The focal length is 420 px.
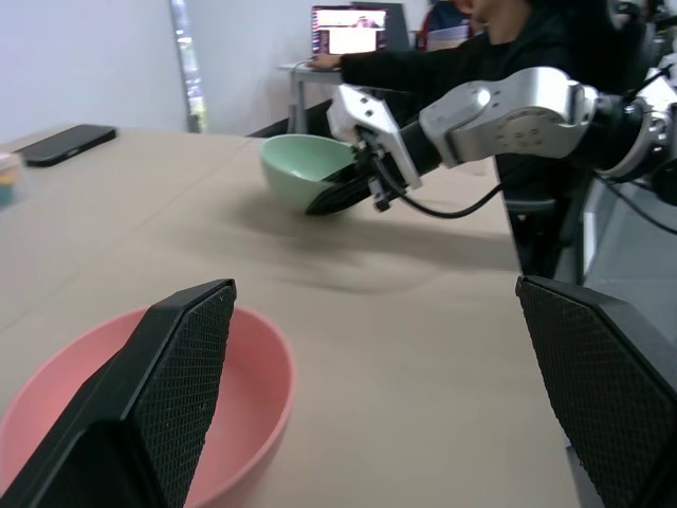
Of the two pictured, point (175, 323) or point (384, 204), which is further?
point (384, 204)

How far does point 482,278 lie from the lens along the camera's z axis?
1.280 feet

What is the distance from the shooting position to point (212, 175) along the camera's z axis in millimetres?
605

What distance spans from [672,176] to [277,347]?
0.366 meters

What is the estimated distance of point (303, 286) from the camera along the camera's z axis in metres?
0.379

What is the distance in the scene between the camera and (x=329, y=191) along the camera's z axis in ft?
1.428

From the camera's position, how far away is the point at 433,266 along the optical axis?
15.97 inches

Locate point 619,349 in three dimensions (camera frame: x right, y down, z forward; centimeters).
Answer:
(4.5, 1.5, 6.6)

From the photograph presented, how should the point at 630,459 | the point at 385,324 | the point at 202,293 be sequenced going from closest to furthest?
1. the point at 630,459
2. the point at 202,293
3. the point at 385,324

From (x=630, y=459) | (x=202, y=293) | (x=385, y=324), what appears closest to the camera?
(x=630, y=459)

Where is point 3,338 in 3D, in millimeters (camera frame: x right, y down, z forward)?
(-266, 64, 327)

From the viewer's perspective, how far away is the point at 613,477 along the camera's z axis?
0.068 meters

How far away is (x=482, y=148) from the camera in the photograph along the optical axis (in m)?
0.368

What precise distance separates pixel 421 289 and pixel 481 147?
137 mm

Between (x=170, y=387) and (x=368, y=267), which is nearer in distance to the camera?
(x=170, y=387)

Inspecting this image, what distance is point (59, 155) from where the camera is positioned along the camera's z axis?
65.8 centimetres

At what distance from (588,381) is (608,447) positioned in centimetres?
1.1

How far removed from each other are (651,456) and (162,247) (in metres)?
0.446

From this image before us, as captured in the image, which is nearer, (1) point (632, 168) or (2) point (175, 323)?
(2) point (175, 323)

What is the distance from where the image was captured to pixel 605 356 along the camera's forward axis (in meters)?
0.069

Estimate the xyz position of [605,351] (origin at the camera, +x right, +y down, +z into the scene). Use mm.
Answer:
(45, 16, 69)

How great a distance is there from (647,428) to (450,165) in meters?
0.355
